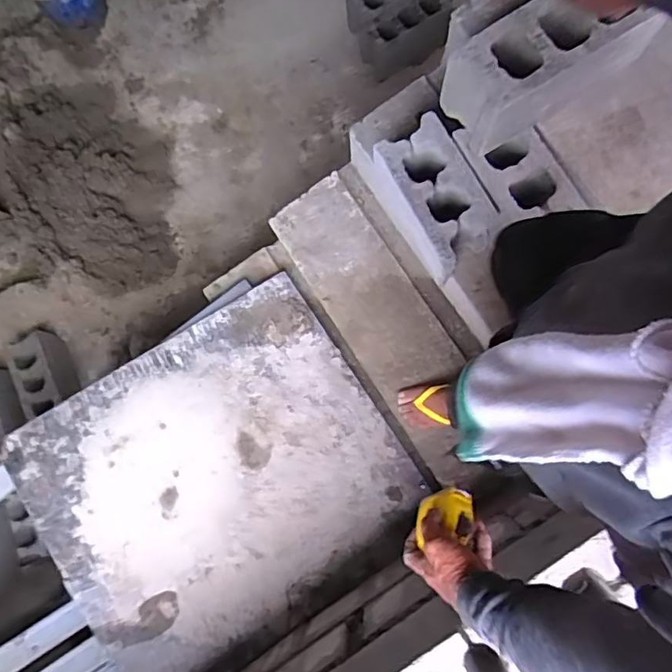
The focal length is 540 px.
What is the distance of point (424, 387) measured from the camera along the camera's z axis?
1.564 m

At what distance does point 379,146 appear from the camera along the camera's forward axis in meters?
1.255

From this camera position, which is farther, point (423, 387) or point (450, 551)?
point (423, 387)

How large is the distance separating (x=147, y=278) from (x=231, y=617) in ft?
5.236

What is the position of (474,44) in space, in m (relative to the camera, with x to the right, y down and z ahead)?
(0.271, -0.571, 1.059)

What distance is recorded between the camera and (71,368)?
2574 millimetres

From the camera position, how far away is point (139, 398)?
1702 mm

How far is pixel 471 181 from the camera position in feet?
4.081

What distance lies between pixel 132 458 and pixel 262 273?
723 millimetres

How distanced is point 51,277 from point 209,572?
5.302ft

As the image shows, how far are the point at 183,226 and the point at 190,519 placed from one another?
4.706 ft

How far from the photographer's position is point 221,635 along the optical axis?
1.582 metres

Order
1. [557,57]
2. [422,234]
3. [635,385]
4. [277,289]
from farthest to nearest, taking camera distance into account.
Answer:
1. [277,289]
2. [422,234]
3. [557,57]
4. [635,385]

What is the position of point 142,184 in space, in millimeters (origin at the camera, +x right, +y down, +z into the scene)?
(-956, -749, 2681)

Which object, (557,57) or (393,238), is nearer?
(557,57)

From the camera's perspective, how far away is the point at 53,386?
8.247 ft

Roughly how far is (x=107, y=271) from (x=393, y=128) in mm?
1629

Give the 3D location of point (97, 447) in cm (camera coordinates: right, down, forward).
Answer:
(-72.6, 34.0, 166.1)

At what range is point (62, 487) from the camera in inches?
64.54

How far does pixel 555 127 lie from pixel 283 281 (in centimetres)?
94.8

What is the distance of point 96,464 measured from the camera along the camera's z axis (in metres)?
1.652

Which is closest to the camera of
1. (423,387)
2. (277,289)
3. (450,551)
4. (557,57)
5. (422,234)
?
(450,551)

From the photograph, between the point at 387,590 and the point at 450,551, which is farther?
the point at 387,590
